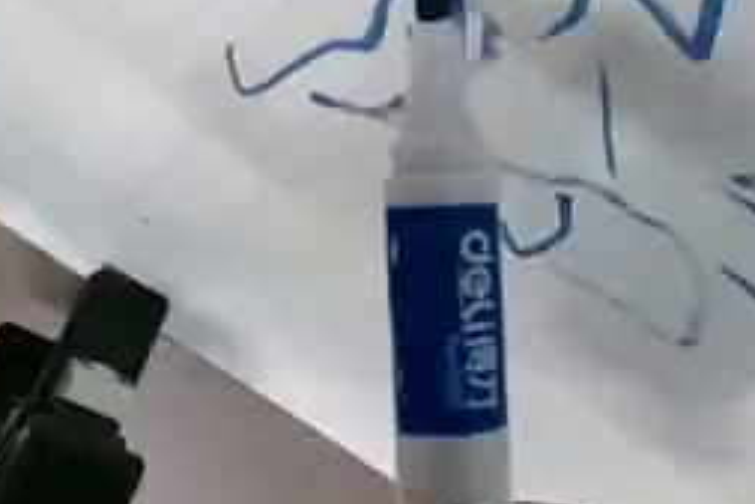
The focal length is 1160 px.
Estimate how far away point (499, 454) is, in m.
0.14
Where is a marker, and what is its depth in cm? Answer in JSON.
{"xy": [443, 189], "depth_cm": 12.9}
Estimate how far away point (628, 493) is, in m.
0.28
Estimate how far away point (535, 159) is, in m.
0.17
